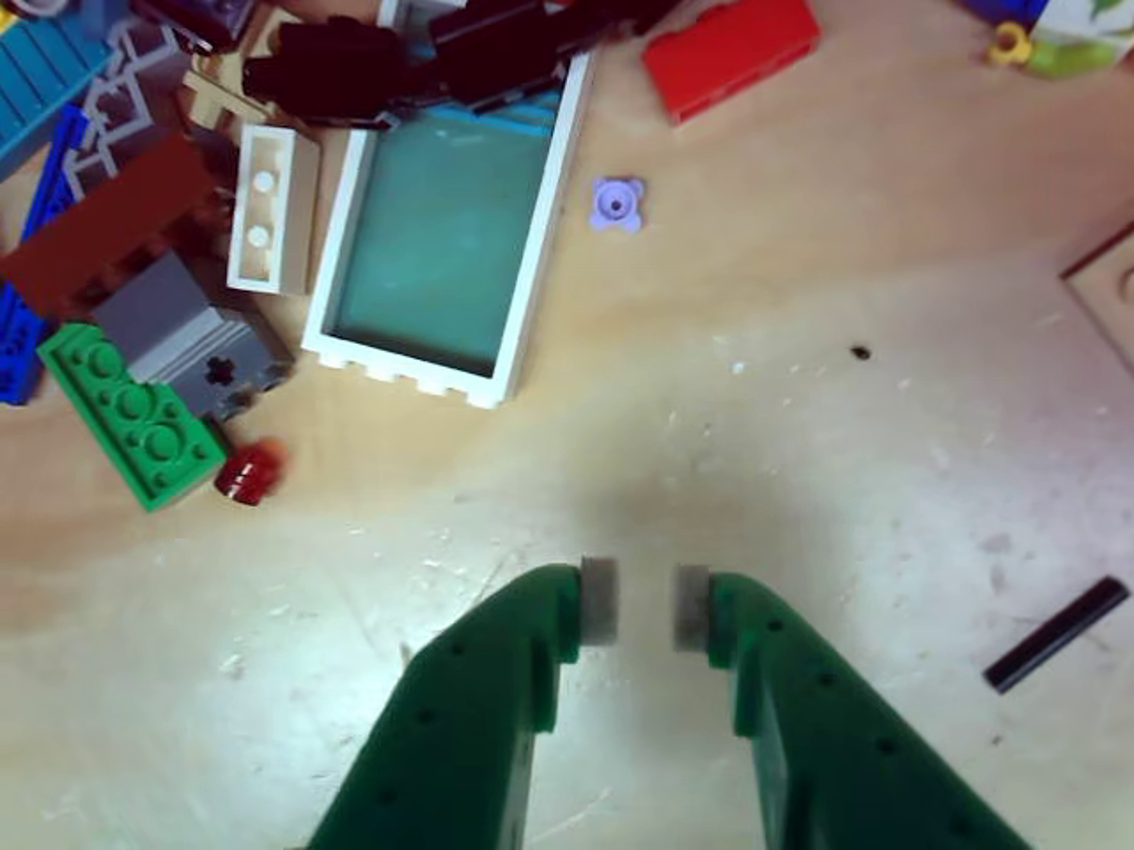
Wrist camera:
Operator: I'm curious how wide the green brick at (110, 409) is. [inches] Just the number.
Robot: 1.0
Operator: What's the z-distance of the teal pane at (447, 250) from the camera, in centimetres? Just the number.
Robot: 16.3
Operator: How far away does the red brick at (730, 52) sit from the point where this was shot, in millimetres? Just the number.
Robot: 150
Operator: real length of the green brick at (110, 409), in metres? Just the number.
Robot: 0.057
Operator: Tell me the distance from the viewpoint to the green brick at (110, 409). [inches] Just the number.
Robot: 6.6
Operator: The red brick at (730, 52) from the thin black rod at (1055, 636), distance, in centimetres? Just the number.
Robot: 16.4
